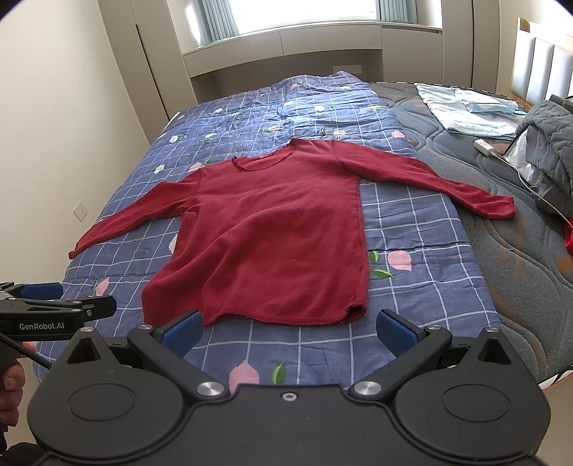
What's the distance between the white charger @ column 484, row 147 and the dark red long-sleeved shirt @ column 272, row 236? 0.714 m or so.
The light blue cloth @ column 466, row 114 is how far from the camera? I'd say 0.810 m.
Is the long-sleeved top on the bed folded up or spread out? Spread out
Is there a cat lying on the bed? No
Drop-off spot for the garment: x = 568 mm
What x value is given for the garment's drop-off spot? 568 mm
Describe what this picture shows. A gripper's view of a bedroom, where a long-sleeved top lies on a patterned quilt on a bed beneath a window.
